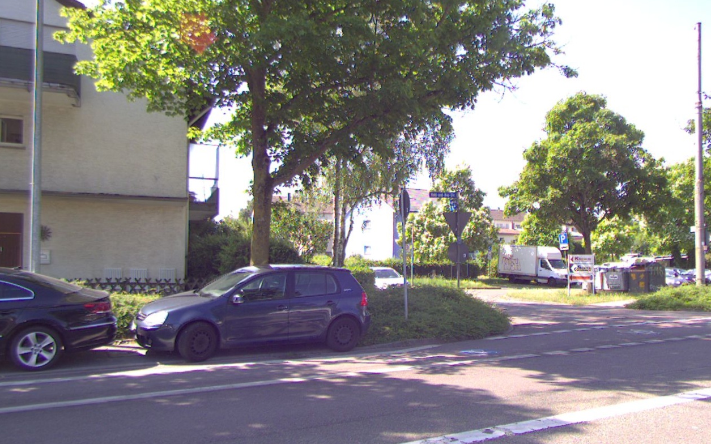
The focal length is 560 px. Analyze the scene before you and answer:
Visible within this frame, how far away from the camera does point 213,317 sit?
9.00m

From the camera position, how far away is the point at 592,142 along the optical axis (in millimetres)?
26444

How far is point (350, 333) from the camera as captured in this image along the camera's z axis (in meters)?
10.2

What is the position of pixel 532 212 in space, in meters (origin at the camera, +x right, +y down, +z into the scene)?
(9.93, -0.49, 30.98)

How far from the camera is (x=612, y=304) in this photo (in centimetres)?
1946

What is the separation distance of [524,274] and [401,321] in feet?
119

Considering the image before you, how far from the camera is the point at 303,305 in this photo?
967 cm

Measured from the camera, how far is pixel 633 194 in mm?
29046

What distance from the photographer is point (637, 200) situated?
1148 inches

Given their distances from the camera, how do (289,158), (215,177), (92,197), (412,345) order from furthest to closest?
1. (215,177)
2. (92,197)
3. (289,158)
4. (412,345)

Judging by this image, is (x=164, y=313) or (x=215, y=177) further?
(x=215, y=177)

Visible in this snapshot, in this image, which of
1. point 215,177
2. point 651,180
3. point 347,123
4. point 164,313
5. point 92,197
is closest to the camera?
point 164,313

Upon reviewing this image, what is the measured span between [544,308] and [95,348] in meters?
13.5

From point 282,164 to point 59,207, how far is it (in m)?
8.21

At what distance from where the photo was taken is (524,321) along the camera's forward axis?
47.0ft

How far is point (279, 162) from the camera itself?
1418cm

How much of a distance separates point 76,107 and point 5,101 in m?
1.82

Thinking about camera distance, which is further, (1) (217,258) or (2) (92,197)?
(1) (217,258)

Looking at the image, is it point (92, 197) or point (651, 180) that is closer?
point (92, 197)

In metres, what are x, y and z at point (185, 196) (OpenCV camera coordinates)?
(-5.62, -0.81, 18.79)

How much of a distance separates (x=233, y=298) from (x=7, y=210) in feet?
36.1

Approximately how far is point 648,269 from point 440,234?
15.9 metres

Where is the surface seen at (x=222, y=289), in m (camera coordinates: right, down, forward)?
(-2.16, 1.06, 9.11)
